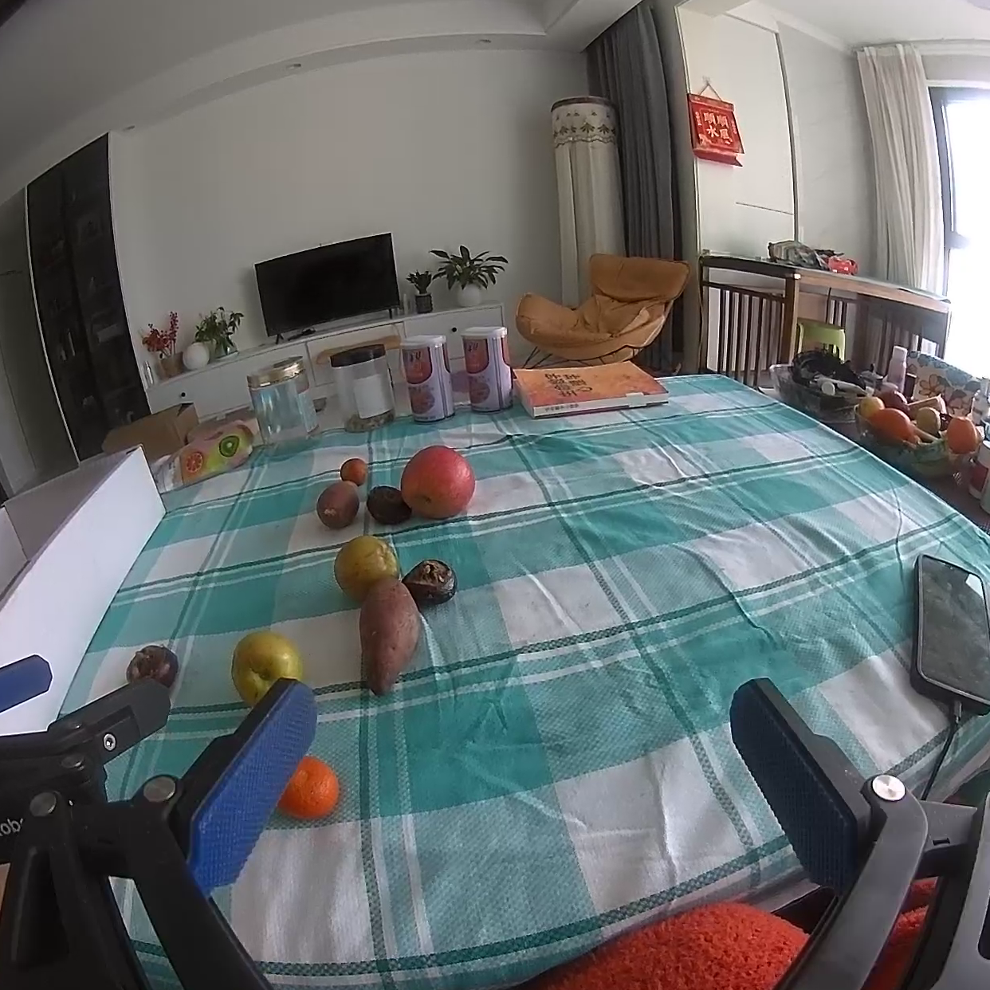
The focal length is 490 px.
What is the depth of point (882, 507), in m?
0.414
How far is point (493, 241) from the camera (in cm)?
262.2
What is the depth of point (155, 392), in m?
2.388
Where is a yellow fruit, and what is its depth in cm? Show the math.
Pixel: (364, 558)
Endpoints: (338, 583), (391, 547)
Span in pixels = √((391 − 338)² + (583 − 547)²) = 64 px
True span ≈ 4.8 cm
Depth = focal length × true span / span in pixels = 490 × 4.8 / 64 = 36.8 cm
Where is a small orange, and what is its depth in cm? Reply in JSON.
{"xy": [312, 792], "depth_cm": 20.4}
